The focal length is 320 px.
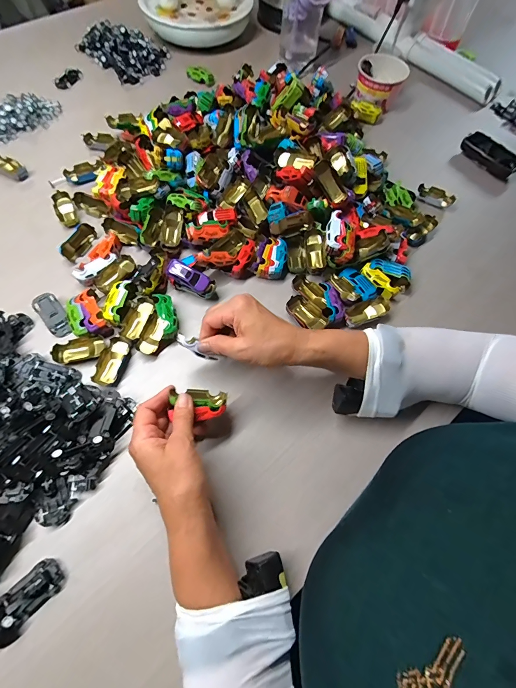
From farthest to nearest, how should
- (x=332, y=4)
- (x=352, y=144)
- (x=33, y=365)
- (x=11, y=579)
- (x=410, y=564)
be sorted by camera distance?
(x=332, y=4), (x=352, y=144), (x=33, y=365), (x=11, y=579), (x=410, y=564)

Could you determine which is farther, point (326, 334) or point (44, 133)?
point (44, 133)

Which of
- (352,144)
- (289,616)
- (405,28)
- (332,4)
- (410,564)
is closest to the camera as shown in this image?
(410,564)

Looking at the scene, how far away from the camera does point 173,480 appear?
0.951 ft

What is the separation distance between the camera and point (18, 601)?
1.033ft

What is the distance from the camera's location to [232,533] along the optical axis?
0.344 m

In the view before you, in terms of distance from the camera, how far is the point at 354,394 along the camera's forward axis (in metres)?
0.363

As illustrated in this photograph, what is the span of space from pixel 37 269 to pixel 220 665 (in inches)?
20.48

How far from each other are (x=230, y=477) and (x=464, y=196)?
1.921 feet

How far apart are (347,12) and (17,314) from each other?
0.957 m

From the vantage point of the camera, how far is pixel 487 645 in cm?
15.3

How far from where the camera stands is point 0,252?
489 mm

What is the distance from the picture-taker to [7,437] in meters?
0.341

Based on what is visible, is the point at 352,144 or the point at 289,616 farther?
the point at 352,144

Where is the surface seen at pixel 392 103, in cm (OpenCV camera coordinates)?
(25.6, -45.8, 61.4)

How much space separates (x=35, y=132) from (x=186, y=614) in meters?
0.790

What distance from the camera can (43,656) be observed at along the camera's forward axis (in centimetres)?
31.1

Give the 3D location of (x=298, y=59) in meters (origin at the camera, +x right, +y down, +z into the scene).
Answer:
(0.089, -0.631, 0.714)

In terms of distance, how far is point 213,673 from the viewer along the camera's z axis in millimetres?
256

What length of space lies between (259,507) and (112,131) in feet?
2.187

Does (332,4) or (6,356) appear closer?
(6,356)

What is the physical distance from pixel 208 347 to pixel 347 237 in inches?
10.63

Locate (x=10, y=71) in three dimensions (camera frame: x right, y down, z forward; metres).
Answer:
(-0.513, -0.564, 0.669)
